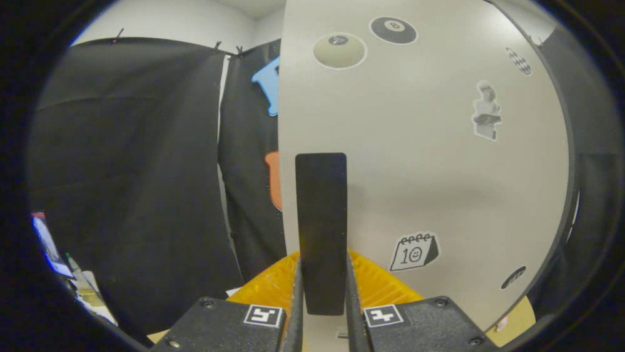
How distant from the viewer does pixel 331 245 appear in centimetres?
13.2

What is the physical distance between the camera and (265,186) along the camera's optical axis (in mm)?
1022

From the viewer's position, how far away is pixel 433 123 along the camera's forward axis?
15.6cm

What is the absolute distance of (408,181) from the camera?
16.3 cm

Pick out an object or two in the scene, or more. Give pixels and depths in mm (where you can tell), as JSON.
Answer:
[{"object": "tall black bar handle", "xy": [321, 228], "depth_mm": 133}, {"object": "black eight-ball sticker", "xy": [393, 29]}, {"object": "small calendar sticker", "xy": [413, 252], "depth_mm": 162}, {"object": "white flat-panelled shoe cabinet door", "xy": [447, 159], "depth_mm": 155}, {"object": "black cloth booth wall", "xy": [134, 184]}, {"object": "pale ball sticker", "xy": [340, 50]}]

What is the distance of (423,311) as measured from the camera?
0.181 ft

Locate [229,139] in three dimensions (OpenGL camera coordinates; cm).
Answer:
(-46.3, 22.7, -103.6)

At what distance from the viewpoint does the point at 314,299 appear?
0.13 meters

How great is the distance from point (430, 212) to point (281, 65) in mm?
223

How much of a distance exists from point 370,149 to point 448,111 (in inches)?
3.72

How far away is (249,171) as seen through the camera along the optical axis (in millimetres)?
1032

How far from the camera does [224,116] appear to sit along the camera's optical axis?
3.401 ft

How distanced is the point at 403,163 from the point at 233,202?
1.04 m

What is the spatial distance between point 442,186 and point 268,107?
1.02 meters

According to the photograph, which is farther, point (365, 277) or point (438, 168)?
point (438, 168)

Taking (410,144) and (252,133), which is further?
(252,133)

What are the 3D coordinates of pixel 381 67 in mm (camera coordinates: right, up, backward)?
(67, 123, -162)

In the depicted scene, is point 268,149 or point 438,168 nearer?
point 438,168
